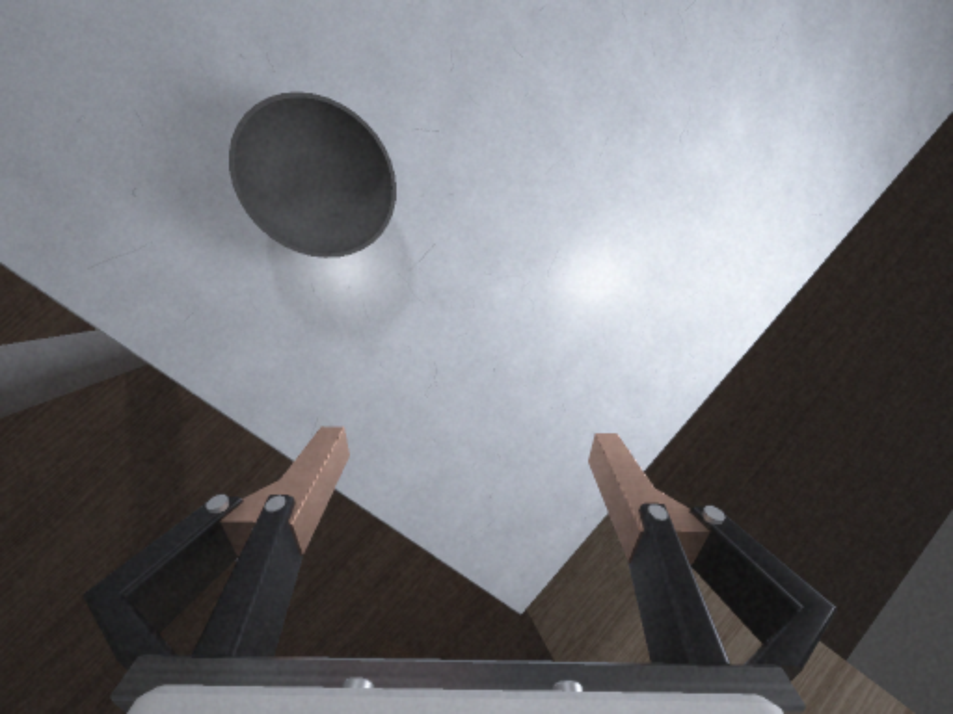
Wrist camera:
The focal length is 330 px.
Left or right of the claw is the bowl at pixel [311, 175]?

left

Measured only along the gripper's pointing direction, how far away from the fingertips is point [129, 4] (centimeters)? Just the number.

18.2

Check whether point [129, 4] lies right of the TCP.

No.

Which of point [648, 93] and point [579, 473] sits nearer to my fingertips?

point [579, 473]

